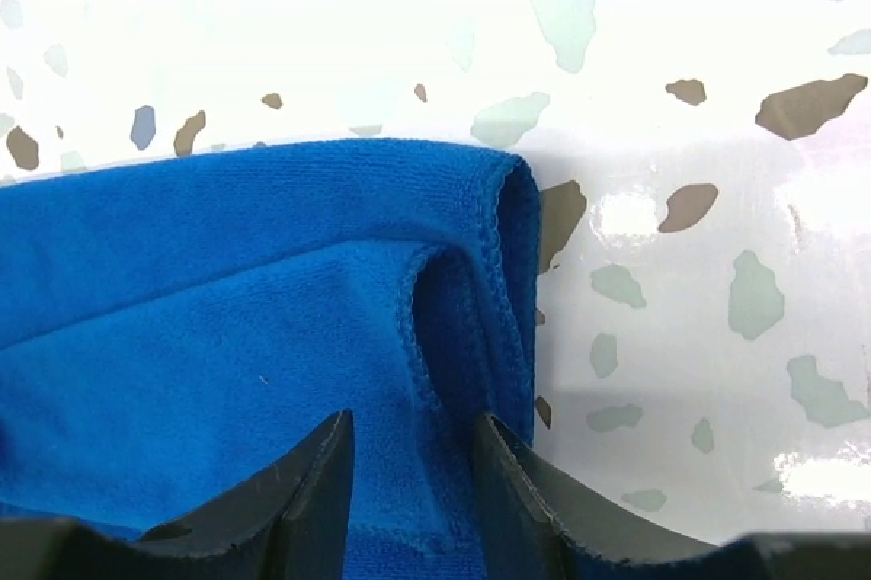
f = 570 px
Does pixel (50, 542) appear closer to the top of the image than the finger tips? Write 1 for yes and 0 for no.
0
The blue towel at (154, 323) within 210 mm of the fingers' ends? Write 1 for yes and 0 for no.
1
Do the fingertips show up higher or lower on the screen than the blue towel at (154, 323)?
lower
